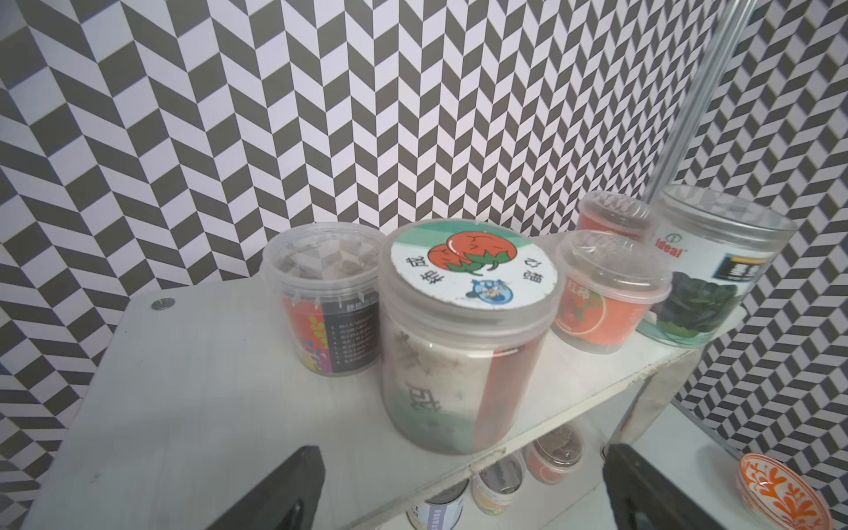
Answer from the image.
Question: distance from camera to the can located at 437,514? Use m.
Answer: 0.335 m

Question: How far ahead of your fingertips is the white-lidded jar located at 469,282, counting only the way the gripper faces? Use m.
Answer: 0.047 m

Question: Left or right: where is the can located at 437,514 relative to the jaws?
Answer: left

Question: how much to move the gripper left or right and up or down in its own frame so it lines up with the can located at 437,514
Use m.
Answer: left by 0.015 m, down by 0.280 m

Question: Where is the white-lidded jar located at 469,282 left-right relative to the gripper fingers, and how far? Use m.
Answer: right by 0.008 m

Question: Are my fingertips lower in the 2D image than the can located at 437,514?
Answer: no

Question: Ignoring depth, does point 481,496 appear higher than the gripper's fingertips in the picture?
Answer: no

